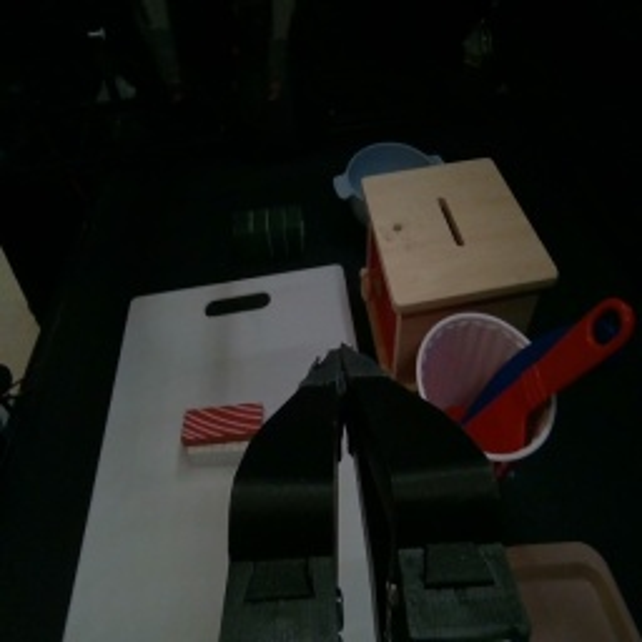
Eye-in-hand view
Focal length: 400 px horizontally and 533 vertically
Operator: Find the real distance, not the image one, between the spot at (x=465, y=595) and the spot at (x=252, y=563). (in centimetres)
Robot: 3.8
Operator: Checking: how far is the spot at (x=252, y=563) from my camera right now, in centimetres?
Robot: 7.2
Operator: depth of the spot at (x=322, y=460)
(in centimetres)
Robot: 8.0
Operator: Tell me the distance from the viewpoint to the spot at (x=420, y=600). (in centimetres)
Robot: 6.7
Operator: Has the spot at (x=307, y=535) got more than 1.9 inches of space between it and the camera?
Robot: yes
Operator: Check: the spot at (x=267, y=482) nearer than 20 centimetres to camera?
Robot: yes
